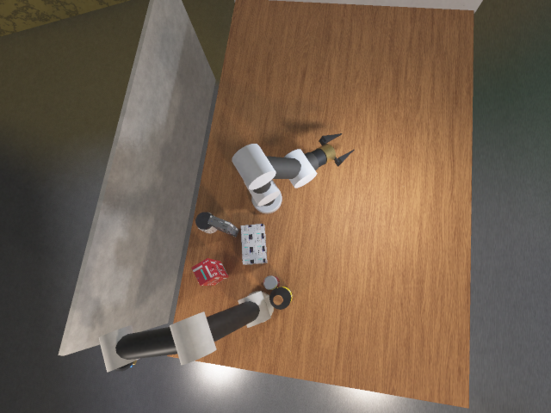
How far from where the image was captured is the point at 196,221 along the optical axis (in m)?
1.337

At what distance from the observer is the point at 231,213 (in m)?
1.436

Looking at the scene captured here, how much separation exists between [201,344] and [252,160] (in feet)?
1.713

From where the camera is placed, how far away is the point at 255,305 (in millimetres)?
1153

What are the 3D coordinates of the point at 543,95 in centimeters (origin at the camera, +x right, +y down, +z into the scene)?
(182.8, -76.0, 224.3)

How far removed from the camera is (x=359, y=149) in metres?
1.455

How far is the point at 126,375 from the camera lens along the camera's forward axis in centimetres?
205.5

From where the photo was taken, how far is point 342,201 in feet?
4.622

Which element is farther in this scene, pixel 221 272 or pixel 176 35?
pixel 176 35

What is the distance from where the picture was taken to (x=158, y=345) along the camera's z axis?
0.868 metres

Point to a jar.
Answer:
(203, 222)

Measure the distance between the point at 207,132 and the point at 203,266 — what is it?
4.673 ft

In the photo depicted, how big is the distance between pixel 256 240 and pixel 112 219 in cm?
61.3

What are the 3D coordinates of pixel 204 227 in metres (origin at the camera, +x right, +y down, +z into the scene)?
(-0.287, 0.085, 1.329)

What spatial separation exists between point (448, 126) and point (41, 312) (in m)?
2.647

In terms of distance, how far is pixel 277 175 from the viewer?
1.083 metres

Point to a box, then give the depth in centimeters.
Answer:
[253,244], 133.8 centimeters

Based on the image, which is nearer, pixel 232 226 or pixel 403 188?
pixel 232 226

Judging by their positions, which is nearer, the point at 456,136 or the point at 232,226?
the point at 232,226
